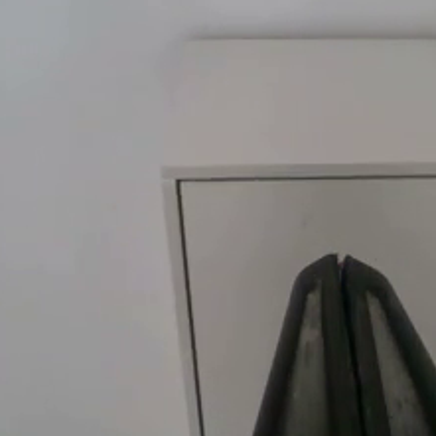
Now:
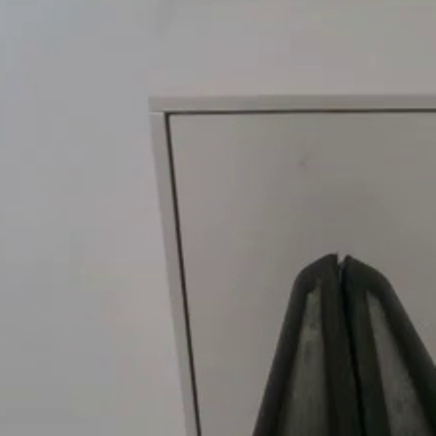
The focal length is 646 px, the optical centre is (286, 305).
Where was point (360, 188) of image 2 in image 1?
[359, 245]
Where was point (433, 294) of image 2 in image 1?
[427, 339]
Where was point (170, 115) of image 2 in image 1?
[181, 182]
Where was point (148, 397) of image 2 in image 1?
[155, 417]
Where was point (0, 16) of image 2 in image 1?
[20, 64]
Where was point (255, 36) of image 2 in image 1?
[262, 96]
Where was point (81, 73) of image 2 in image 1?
[96, 116]
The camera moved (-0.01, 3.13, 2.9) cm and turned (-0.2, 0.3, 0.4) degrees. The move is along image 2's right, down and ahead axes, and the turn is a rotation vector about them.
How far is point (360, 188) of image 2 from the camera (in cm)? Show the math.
In image 1: (359, 245)
Lens distortion: small
Without the rotation = (359, 245) rotated by (0.2, -0.3, -0.4) degrees = (355, 242)
Disparity in y = 242 - 188 = 54 px
Pixels from centre = 242 - 305 = -63 px
Depth = (focal length * move down - pixels from centre * move ahead) / disparity = (646 * 3.13 - (-63) * 2.9) / 54 = (2021.98 - (-182.7)) / 54 = 2204.68 / 54 = 40.8 cm
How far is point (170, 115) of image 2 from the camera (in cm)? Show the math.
In image 1: (181, 182)
Lens distortion: small
Without the rotation = (181, 182) rotated by (0.2, -0.3, -0.4) degrees = (177, 180)
Disparity in y = 180 - 115 = 65 px
Pixels from centre = 180 - 305 = -125 px
Depth = (focal length * move down - pixels from centre * move ahead) / disparity = (646 * 3.13 - (-125) * 2.9) / 65 = (2021.98 - (-362.5)) / 65 = 2384.48 / 65 = 36.7 cm
